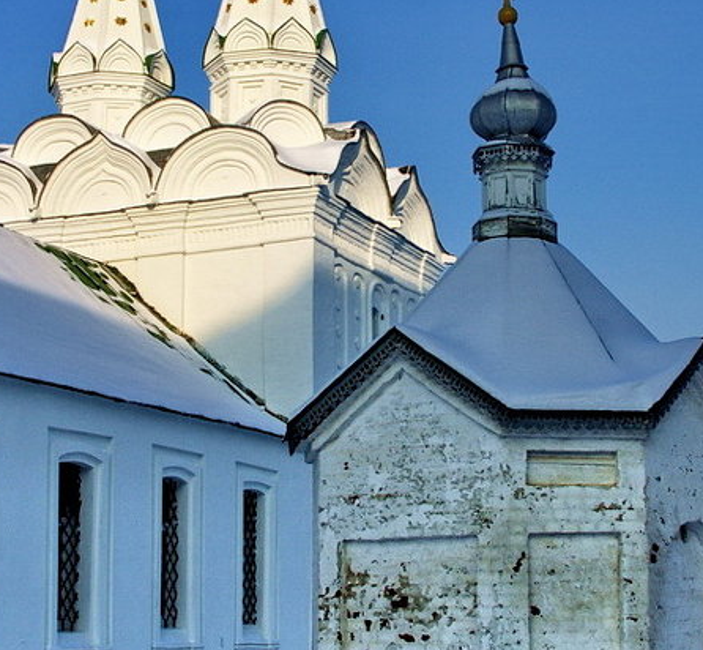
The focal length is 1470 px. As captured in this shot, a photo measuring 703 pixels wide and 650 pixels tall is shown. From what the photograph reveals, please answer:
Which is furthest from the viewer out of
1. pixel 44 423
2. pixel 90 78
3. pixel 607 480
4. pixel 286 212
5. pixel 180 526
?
pixel 90 78

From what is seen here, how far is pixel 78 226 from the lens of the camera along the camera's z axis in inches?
902

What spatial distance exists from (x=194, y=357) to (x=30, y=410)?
603cm

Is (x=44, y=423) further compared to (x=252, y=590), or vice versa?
(x=252, y=590)

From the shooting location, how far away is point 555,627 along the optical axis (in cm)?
960

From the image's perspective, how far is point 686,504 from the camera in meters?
10.3

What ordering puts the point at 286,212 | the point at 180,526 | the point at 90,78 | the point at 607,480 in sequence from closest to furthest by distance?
the point at 607,480
the point at 180,526
the point at 286,212
the point at 90,78

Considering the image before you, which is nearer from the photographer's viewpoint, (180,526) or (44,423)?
(44,423)

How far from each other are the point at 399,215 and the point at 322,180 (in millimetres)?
3358

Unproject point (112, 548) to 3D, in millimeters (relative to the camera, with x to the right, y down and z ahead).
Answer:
(-2545, 2381, 15508)

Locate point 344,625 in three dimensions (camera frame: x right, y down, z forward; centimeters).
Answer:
(-5, 205, 1007)

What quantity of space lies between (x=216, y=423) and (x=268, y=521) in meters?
2.08

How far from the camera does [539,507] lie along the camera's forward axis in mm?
9752

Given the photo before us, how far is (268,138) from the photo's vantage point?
22.9 m

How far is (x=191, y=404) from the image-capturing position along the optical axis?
56.3 feet

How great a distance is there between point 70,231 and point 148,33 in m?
5.11

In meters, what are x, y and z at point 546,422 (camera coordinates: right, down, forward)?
(1.28, 0.64, 9.82)

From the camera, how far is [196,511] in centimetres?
1726

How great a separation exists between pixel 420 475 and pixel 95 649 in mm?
6289

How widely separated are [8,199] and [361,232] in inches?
228

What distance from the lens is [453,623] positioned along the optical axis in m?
9.74

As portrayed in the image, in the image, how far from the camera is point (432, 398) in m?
10.1

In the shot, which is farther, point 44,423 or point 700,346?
point 44,423
